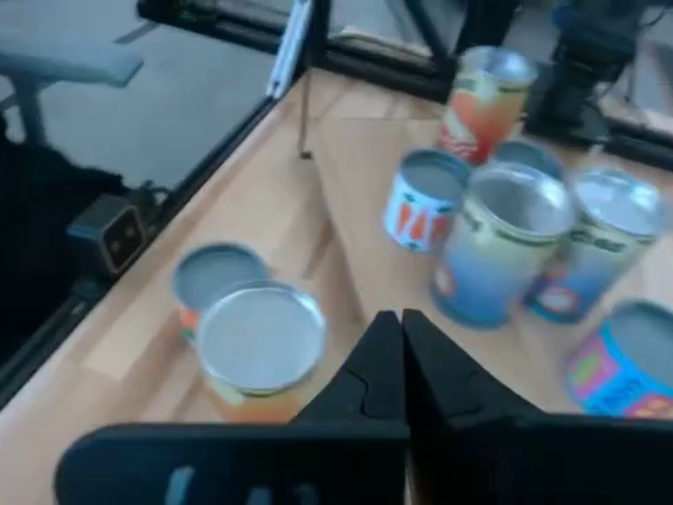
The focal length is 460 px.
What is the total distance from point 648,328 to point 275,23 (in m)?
0.65

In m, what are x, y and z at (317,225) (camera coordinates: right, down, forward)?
(-0.018, -0.026, 0.444)

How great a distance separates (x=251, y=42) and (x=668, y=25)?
15.236 feet

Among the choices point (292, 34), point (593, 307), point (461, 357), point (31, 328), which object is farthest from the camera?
point (292, 34)

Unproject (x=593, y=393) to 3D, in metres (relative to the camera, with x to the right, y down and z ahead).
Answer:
(0.162, 0.089, 0.281)

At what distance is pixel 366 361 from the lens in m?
0.08

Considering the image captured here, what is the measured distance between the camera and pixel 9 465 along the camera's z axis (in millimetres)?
270

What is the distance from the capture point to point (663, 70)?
3.12 m

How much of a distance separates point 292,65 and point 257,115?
100 mm

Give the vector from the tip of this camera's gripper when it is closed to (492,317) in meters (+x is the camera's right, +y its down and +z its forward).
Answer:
(0.096, 0.026, 0.207)

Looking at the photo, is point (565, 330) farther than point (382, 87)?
No

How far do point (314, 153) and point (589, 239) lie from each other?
0.26m

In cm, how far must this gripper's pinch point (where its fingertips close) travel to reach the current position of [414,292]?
23.8

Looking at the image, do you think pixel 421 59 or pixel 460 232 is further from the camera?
pixel 421 59

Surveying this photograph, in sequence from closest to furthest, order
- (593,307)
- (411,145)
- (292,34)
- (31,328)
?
(593,307), (31,328), (411,145), (292,34)

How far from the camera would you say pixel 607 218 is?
275 millimetres

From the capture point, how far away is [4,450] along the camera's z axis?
275 mm

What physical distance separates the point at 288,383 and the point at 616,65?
57.3cm

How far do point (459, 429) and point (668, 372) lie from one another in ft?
0.87

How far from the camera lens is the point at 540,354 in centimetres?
31.5

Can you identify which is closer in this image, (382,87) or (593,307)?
(593,307)

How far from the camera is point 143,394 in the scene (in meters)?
0.31

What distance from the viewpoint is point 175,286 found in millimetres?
306

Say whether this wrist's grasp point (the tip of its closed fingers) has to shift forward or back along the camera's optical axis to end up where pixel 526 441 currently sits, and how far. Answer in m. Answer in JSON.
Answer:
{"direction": "back", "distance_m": 0.067}

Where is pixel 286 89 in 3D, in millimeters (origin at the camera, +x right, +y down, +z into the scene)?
(-66, -218, 616)

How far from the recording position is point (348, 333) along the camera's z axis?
14.25 inches

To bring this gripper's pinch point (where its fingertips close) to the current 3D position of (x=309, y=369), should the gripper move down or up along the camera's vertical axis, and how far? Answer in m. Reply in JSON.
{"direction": "down", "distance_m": 0.041}
